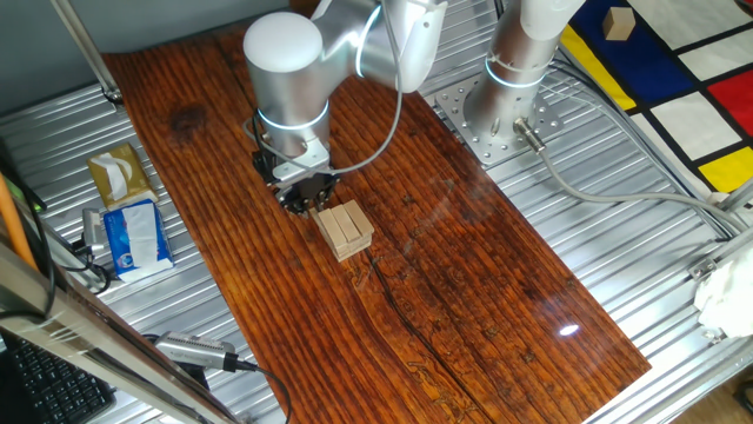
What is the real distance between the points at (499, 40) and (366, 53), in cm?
40.9
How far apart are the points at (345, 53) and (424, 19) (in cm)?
10.9
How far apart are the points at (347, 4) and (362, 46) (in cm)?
6.1
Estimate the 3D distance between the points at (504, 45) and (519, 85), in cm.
9.6
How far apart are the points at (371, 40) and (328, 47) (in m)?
0.065
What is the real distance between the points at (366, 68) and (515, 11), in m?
0.369
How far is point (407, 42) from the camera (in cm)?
69.6
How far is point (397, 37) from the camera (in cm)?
69.7
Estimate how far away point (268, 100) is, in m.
0.701
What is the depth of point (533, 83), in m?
1.078
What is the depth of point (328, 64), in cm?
69.3
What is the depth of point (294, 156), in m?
0.802
